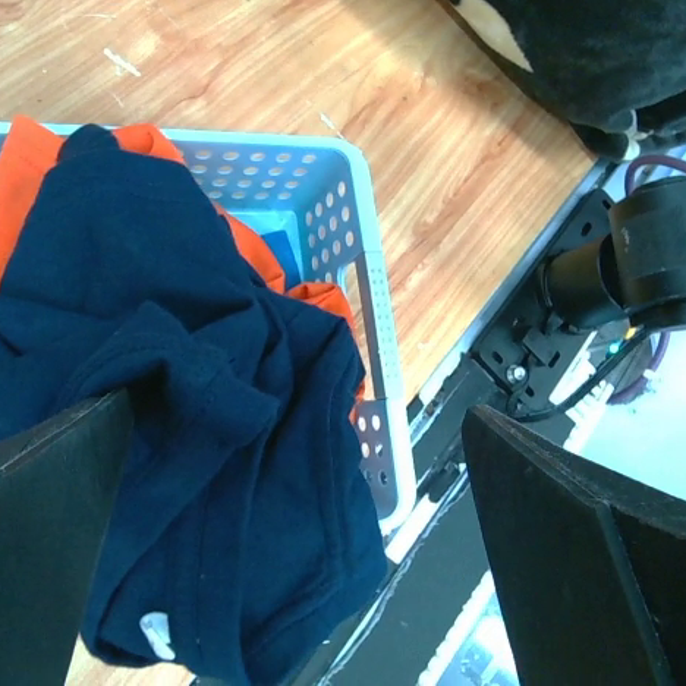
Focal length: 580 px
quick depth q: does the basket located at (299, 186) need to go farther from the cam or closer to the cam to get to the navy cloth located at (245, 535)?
closer
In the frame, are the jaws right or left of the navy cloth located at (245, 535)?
right
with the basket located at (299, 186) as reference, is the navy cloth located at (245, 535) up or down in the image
down
